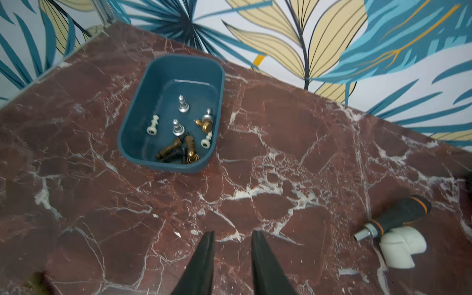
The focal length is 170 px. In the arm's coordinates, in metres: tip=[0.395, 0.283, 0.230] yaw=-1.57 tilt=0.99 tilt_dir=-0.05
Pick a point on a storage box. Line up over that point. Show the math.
Storage box: pixel (178, 166)
Going straight down, the gripper lands at: (222, 245)
Gap right in the image ≈ -0.075 m
Gap up in the image ≈ 0.100 m
Image right, in the arm's axes = (cos(yaw), sin(yaw)) = (cos(-1.57), sin(-1.57)) = (0.001, -1.000)
Image up, in the arm's axes = (-sin(yaw), cos(yaw)) = (1.000, 0.001)
Move = gap right × image right + gap up × image up = -0.075 × (0.001, -1.000) + 0.100 × (1.000, 0.001) = (0.100, 0.075) m
New position = tip + move = (0.395, 0.283) + (0.100, 0.075) = (0.495, 0.358) m
Length of the move = √(0.100² + 0.075²) = 0.125 m
Lined up before moving (within 0.02 m)? 0.125 ≥ 0.02, so no
